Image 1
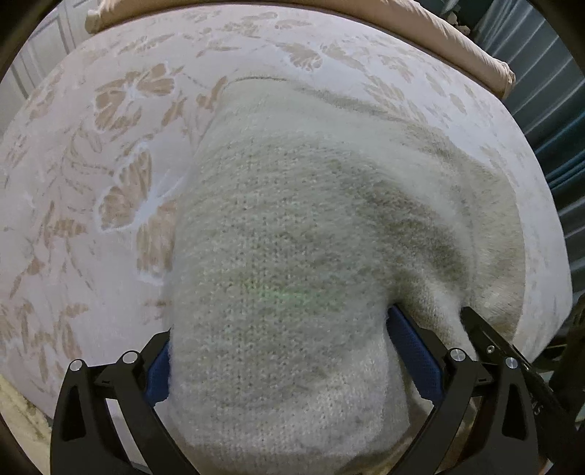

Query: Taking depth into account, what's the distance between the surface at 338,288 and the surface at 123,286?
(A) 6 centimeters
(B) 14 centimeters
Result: (B) 14 centimeters
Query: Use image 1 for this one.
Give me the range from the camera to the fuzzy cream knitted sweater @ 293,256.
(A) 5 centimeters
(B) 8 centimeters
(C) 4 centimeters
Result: (B) 8 centimeters
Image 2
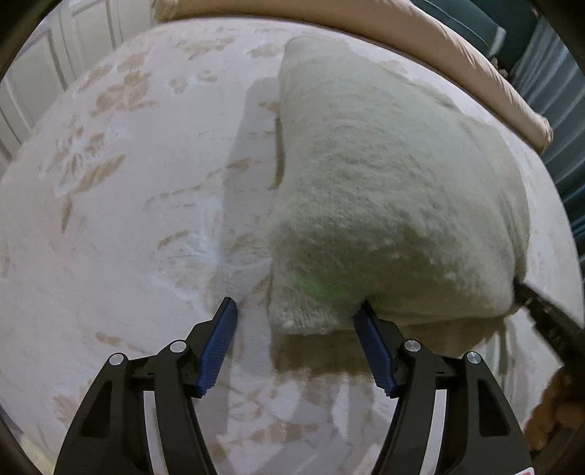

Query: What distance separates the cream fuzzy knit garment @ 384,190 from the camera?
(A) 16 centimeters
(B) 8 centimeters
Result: (B) 8 centimeters
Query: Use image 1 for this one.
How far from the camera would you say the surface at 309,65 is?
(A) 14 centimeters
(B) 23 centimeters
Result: (B) 23 centimeters
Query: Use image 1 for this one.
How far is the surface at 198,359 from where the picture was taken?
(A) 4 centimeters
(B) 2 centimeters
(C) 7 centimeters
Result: (C) 7 centimeters
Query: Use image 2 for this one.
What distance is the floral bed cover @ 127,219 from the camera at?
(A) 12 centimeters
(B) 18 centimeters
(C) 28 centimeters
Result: (A) 12 centimeters
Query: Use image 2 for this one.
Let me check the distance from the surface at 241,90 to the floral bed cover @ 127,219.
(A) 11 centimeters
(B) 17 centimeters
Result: (B) 17 centimeters
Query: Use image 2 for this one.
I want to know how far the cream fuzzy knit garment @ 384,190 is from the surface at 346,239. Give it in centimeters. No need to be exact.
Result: 2 centimeters
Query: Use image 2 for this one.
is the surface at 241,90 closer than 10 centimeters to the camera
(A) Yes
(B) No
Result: (B) No
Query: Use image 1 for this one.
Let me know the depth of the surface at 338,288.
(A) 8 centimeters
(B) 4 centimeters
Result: (A) 8 centimeters
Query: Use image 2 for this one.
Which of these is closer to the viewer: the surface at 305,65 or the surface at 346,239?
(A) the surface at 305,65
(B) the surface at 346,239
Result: (B) the surface at 346,239
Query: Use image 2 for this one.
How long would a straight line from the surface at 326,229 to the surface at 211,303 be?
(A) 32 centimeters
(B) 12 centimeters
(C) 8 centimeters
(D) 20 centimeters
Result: (C) 8 centimeters
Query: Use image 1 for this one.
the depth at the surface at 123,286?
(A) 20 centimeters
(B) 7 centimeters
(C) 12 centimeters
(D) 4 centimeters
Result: (C) 12 centimeters
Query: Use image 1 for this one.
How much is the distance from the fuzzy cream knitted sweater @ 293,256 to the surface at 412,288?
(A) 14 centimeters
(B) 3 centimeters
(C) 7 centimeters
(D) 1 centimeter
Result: (C) 7 centimeters
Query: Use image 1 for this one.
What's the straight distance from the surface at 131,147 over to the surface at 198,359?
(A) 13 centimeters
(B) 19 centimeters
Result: (B) 19 centimeters
